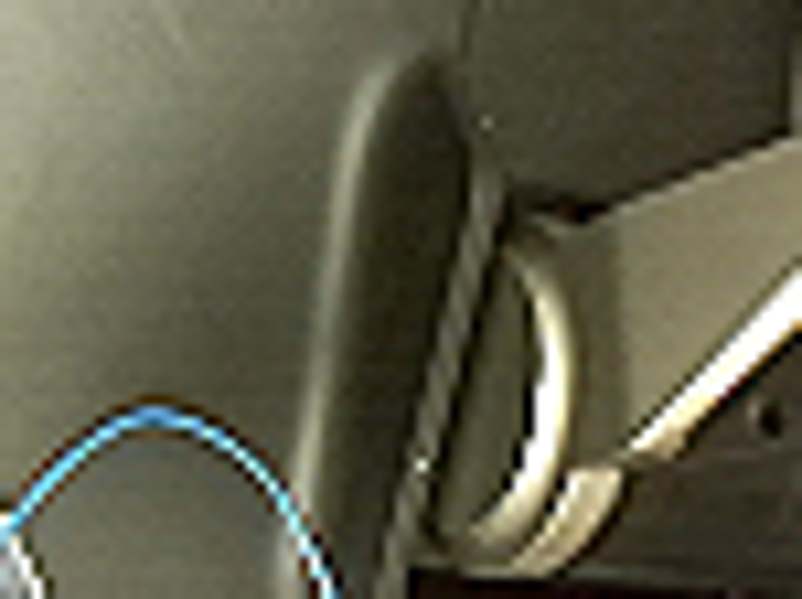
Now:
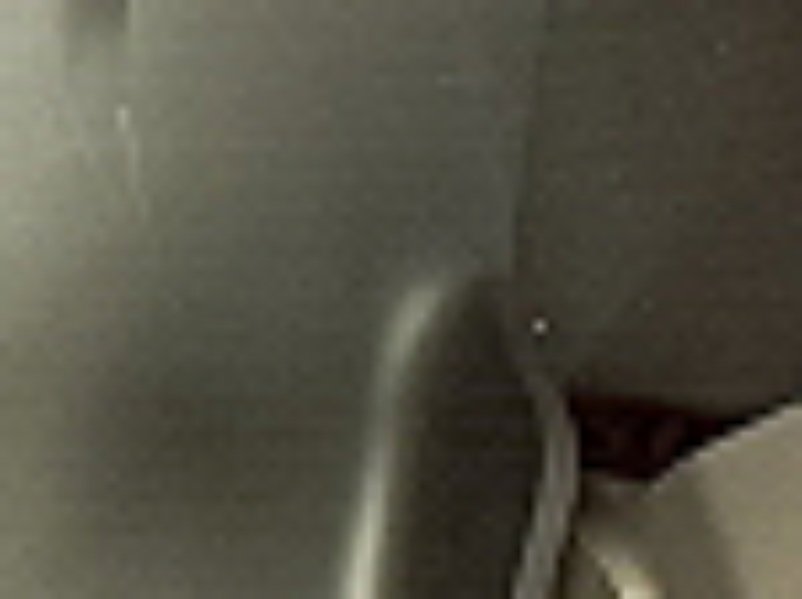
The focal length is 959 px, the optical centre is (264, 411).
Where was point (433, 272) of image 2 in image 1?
[396, 54]
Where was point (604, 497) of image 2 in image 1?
[523, 226]
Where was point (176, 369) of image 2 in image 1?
[188, 117]
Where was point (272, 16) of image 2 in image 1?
out of view
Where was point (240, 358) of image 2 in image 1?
[239, 113]
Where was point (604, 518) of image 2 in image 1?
[521, 239]
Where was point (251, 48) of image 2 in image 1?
out of view
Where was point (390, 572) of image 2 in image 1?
[355, 295]
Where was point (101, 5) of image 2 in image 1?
out of view
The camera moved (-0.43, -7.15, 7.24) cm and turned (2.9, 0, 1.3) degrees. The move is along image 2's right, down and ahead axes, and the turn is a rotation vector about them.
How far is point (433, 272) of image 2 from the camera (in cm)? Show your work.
Match in image 1: (396, 54)
Lens distortion: small
With the camera's turn undone = (396, 54) rotated by (-2.9, 0, -1.3) degrees = (386, 105)
Shift in y = 105 - 272 = -167 px
Pixels from centre = 105 - 411 = -306 px
Depth = (focal length * move down - pixels from centre * move ahead) / shift = (959 * (-7.15) - (-306) * 7.24) / (-167) = (-6856.85 - (-2215.44)) / (-167) = -4641.41 / (-167) = 27.8 cm
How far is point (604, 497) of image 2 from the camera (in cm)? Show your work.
Match in image 1: (523, 226)
Lens distortion: small
With the camera's turn undone = (523, 226) rotated by (-2.9, 0, -1.3) degrees = (517, 270)
Shift in y = 270 - 497 = -227 px
Pixels from centre = 270 - 411 = -141 px
Depth = (focal length * move down - pixels from centre * move ahead) / shift = (959 * (-7.15) - (-141) * 7.24) / (-227) = (-6856.85 - (-1020.84)) / (-227) = -5836.01 / (-227) = 25.7 cm
